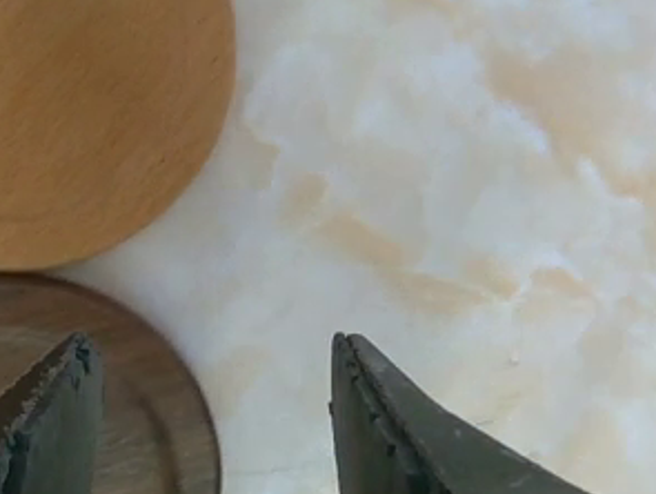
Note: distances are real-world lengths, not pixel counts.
Input: Pixel <579, 54> and pixel <421, 50>: distance? Round it. Tell me briefly.
Output: Straight line: 4 cm.
Input: Measure the straight-line distance from pixel <285, 194> to pixel <468, 76>. Round it. Tell me briefly.
Output: Straight line: 5 cm.
Input: Okay, pixel <285, 194> versus pixel <621, 439>: which one's closer to the camera? Tell me briefly.
Output: Pixel <285, 194>.
Input: What is the distance between pixel <621, 439> and pixel <319, 190>, measured point to point? Round it. Tell me briefly.
Output: Roughly 10 cm in a straight line.
Input: distance from camera to pixel <319, 190>? Round it. Tell me briefly.
Output: The camera is 19 cm from pixel <319, 190>.
Input: the depth at pixel <588, 63>? Round it. Tell me briefly.
Output: 21 cm, roughly.
Input: Give me the depth of pixel <421, 50>. Round it. Tell me briefly.
Output: 20 cm or so.
Input: How far away does pixel <579, 54> sit from the point where this was shot? Round it. Tell me briefly.
Output: Looks like 21 cm.
